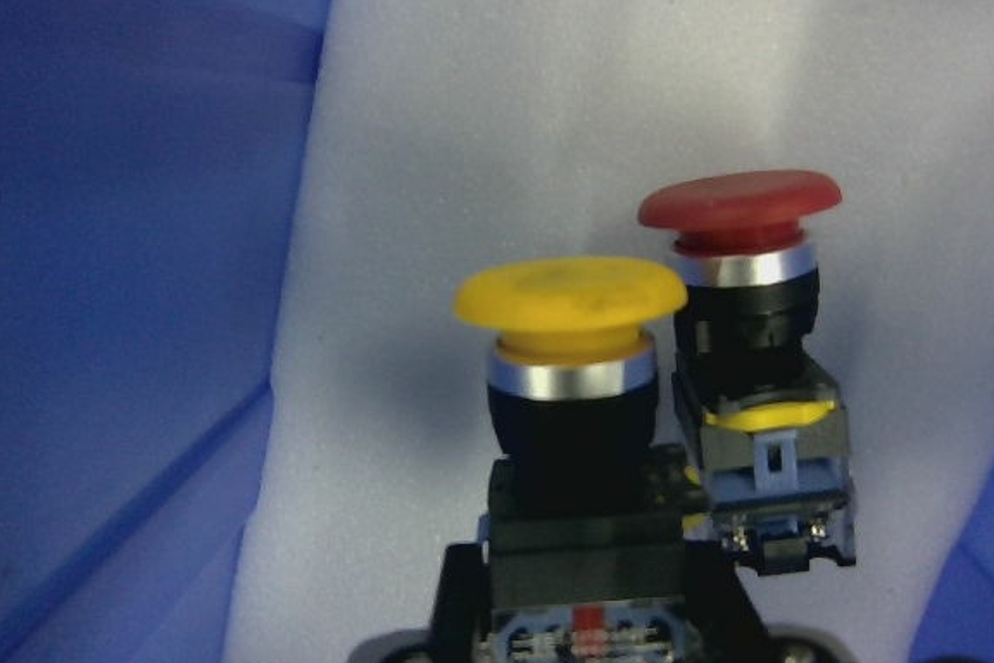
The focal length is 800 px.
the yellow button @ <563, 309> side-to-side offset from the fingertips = Left 0.5 cm.
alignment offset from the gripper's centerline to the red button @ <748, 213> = Right 2.9 cm; up 7.5 cm.
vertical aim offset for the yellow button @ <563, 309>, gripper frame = Up 5.9 cm.
